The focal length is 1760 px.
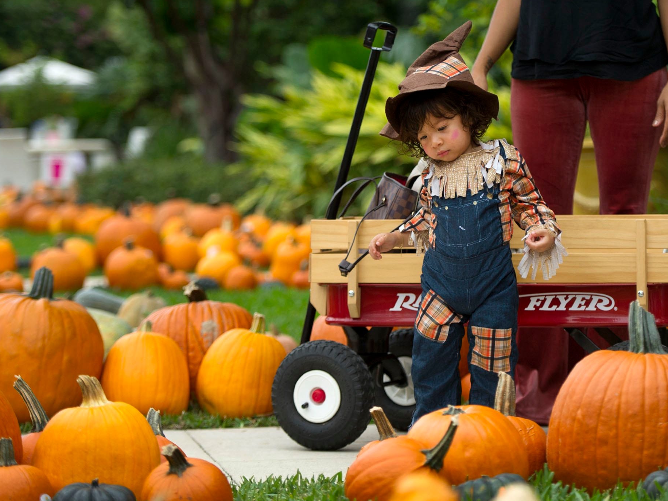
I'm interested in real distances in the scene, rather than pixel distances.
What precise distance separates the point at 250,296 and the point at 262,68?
20.4 meters

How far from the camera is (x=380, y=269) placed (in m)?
6.24

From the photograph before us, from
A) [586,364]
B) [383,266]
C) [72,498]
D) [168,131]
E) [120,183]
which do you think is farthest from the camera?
[168,131]

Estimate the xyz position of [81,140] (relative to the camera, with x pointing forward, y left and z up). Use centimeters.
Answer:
(4713, 677, 293)

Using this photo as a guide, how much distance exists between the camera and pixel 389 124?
233 inches

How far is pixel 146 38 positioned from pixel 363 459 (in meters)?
35.6

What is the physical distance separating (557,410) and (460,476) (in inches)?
25.9

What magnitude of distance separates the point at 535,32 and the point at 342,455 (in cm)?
177

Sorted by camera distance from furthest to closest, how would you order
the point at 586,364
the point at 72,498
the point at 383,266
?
1. the point at 383,266
2. the point at 586,364
3. the point at 72,498

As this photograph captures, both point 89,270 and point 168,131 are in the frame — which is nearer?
point 89,270

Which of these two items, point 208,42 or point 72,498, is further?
point 208,42

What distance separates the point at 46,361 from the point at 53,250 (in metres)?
7.86

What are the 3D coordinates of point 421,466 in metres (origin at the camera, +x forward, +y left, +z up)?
(4.37, -0.22, -0.54)

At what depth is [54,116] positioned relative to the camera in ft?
140

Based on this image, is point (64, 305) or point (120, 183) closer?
point (64, 305)

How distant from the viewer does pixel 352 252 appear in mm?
6218

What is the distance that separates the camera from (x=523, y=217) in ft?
18.1

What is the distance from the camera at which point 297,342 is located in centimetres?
923

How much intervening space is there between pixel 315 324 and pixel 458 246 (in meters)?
2.72

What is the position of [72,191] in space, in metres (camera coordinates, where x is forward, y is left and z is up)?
(29.43, 4.37, 0.98)

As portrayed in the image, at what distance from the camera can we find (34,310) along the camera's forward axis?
6.95 meters

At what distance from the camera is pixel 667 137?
644 centimetres

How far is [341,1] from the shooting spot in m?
35.9
